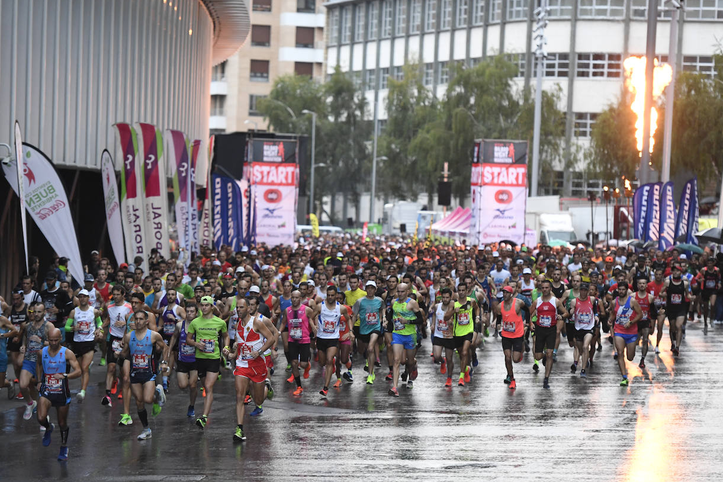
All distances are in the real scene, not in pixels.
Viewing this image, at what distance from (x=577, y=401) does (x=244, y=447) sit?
5461 mm

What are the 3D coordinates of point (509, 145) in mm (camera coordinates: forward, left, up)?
(39512, -5200, 3359)

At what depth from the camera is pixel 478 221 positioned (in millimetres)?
39065

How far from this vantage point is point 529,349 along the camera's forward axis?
22.7 metres

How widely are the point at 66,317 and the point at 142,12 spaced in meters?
13.7

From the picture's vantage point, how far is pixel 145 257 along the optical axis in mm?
23376

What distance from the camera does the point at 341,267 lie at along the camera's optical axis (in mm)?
23053

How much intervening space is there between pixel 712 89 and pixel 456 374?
4620cm

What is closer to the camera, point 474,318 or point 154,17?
point 474,318

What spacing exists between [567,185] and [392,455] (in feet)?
210

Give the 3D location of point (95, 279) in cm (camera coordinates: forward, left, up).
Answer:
(2127, 502, -73)

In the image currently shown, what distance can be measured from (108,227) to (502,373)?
8.98m

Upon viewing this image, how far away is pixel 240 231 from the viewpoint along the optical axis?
34993 mm

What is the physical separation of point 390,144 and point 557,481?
6761cm

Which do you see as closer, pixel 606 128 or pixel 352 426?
pixel 352 426

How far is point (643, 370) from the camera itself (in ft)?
62.6

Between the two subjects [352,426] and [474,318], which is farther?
[474,318]

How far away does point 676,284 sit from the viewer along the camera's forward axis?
21450mm

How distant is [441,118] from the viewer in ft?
232

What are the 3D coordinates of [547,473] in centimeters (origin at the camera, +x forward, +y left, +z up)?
(1098, -181, -227)

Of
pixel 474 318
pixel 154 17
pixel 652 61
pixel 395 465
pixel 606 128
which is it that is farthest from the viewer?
pixel 606 128

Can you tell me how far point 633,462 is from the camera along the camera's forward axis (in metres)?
11.5

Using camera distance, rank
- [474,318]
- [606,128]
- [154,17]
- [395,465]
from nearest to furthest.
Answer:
[395,465] < [474,318] < [154,17] < [606,128]
